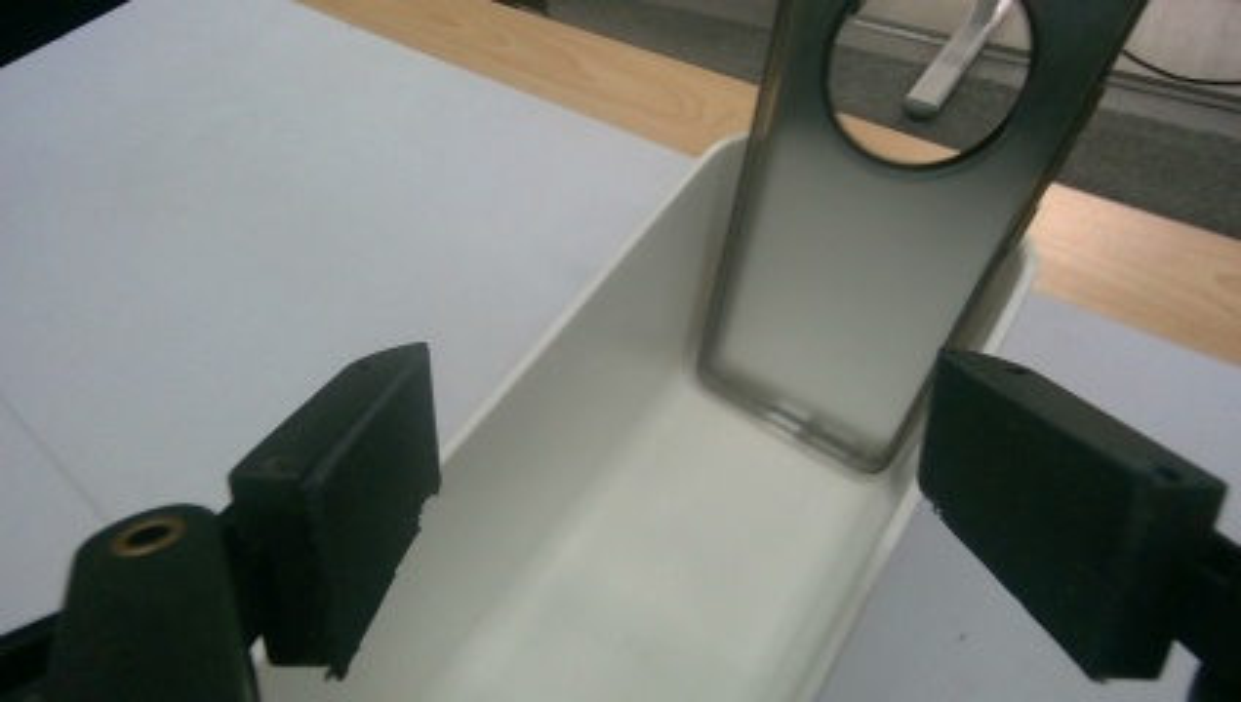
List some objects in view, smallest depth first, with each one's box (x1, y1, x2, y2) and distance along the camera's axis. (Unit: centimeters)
- gray translucent phone case: [700, 0, 1144, 471]; 20.6 cm
- white plastic bin: [260, 140, 916, 702]; 22.9 cm

